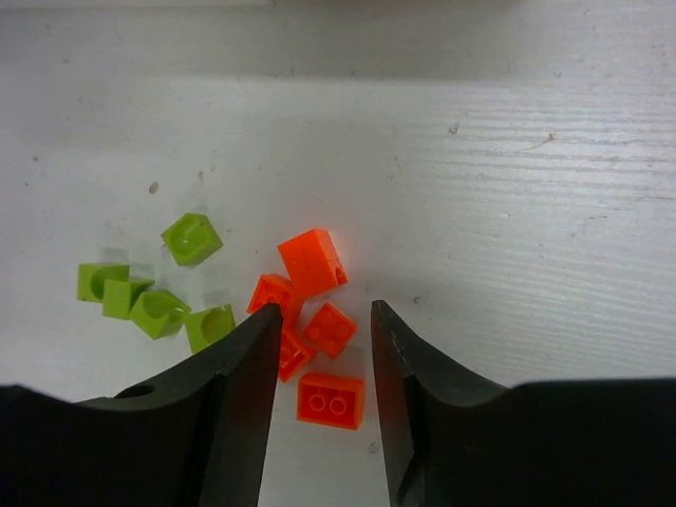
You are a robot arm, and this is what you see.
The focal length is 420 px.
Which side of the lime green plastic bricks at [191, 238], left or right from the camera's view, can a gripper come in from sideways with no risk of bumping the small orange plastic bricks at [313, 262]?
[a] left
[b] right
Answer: a
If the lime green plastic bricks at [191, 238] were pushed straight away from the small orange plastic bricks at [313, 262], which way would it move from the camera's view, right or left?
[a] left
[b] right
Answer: a
